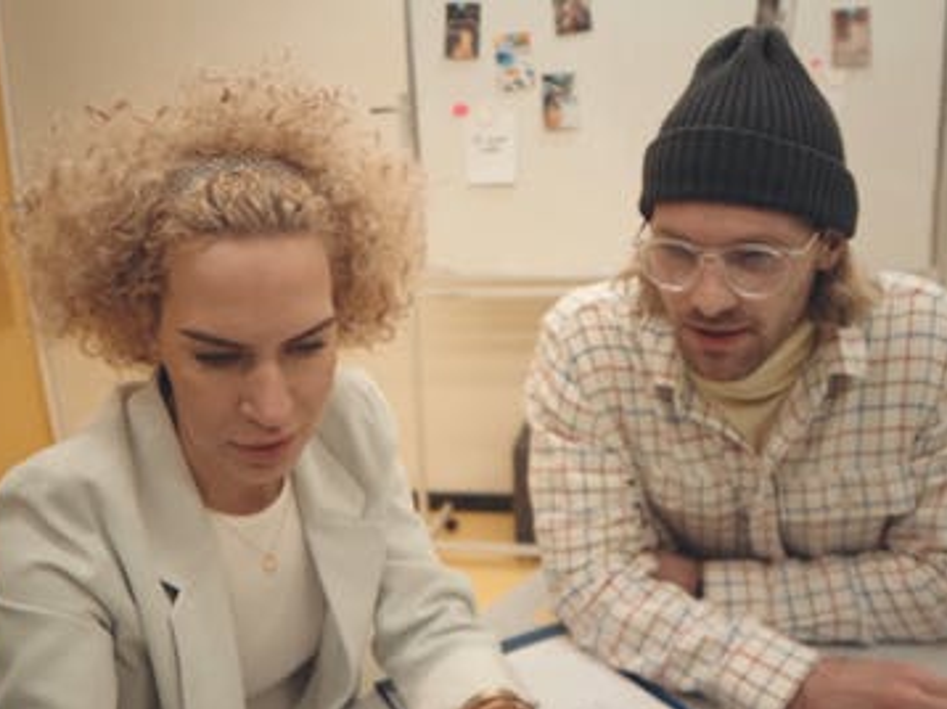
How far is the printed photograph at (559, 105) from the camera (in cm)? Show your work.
Edges: (557, 71), (561, 131)
Real size: about 18.5 cm
Size in pixels = sqrt((561 - 557)^2 + (131 - 71)^2) = 60 px
Focal length: about 870 px
Depth = focal length * real size / size in pixels = 870 * 18.5 / 60 = 268.2 cm
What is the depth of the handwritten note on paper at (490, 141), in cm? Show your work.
Edges: (488, 106), (492, 186)
Real size: about 25.2 cm
Size in pixels = sqrt((492 - 488)^2 + (186 - 106)^2) = 80 px
Depth = focal length * real size / size in pixels = 870 * 25.2 / 80 = 274.1 cm
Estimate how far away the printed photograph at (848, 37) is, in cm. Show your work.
Edges: (851, 5), (851, 69)
Real size: about 18.0 cm
Size in pixels = 69 - 5 = 64 px
Depth = focal length * real size / size in pixels = 870 * 18.0 / 64 = 244.7 cm
